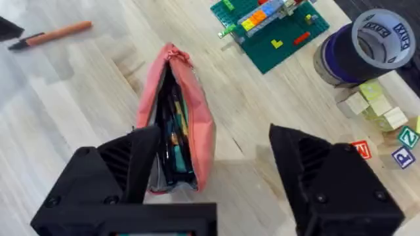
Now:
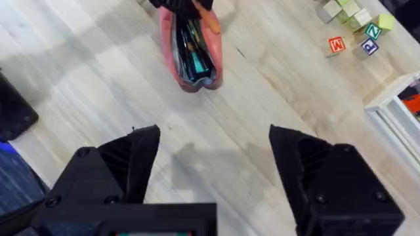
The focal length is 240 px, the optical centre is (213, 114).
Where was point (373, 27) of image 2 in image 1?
[409, 133]
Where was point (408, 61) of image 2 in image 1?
out of view
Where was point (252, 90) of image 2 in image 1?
[248, 196]
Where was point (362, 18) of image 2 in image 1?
[395, 119]
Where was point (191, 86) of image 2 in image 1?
[168, 191]
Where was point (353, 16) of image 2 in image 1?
[383, 115]
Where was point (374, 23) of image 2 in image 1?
[410, 128]
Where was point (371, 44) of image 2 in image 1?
[405, 155]
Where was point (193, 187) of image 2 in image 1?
out of view
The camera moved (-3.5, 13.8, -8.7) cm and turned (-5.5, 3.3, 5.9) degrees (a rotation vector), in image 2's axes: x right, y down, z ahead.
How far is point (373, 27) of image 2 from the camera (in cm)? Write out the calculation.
Match in image 1: (409, 133)
Lens distortion: small
Corrected for the turn = (409, 133) rotated by (5.5, -3.3, -5.9) degrees = (387, 91)
Shift in y = 91 - 27 = 64 px
Pixels from centre = 91 - 114 = -23 px
Depth = (focal length × move down - pixels from centre × move ahead) / shift = (240 × 13.8 - (-23) × (-8.7)) / 64 = (3312 - 200.1) / 64 = 3111.9 / 64 = 48.6 cm
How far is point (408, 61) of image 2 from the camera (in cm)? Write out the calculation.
Match in image 1: out of view, so can't triangulate
Depth by eye ≈ 51.9 cm
